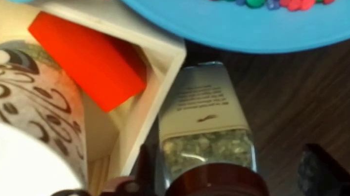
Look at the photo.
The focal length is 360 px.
What's the camera depth reading for the point at (275,82) (centimetres)? Leave out the unit.
Answer:
23.2
Depth check: is the point at (306,103) in front of the blue bowl at pixel (261,28) from the camera's point of view? (Y/N)
Answer:
N
The point at (139,2) is it farther from camera than the point at (101,83)? (Y/N)
Answer:
N
